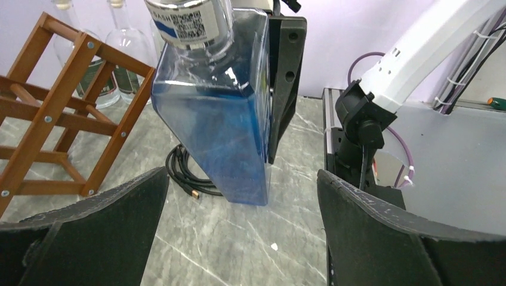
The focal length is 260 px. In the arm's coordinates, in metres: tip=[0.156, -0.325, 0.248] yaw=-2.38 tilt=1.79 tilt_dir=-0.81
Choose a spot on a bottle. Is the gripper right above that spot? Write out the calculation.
Bottle: at (209, 92)
Going straight down, the gripper lands at: (241, 174)
Error right in the image ~ -0.014 m
Error up in the image ~ 0.001 m
Image right, in the arm's axes = (cos(yaw), sin(yaw)) = (cos(-2.38), sin(-2.38)) = (-0.724, -0.690)
Image up, in the arm's axes = (-sin(yaw), cos(yaw)) = (0.690, -0.724)
Move = error right * image right + error up * image up = -0.014 * (-0.724, -0.690) + 0.001 * (0.690, -0.724) = (0.011, 0.009) m
New position = tip + move = (0.156, -0.325) + (0.011, 0.009) = (0.167, -0.316) m
Distance to move = sqrt(0.011**2 + 0.009**2) = 0.014 m
Lined up (within 0.02 m)? 0.014 < 0.02, so yes
